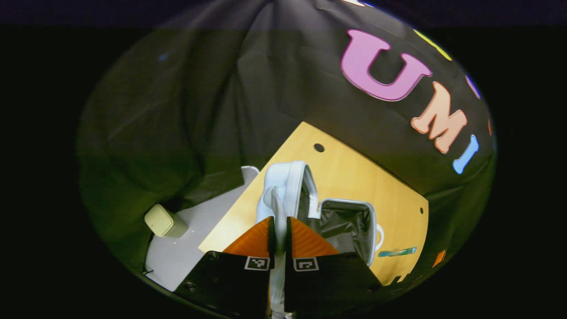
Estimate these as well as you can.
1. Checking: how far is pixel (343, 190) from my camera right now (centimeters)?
Roughly 51.8 centimeters.
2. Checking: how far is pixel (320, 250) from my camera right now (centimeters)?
Roughly 8.3 centimeters.
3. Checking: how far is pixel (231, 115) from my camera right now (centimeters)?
Roughly 71.4 centimeters.
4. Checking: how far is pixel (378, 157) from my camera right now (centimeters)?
Roughly 60.6 centimeters.
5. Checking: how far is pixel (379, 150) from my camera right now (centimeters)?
Roughly 57.4 centimeters.
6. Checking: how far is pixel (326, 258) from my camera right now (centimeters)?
Roughly 6.7 centimeters.
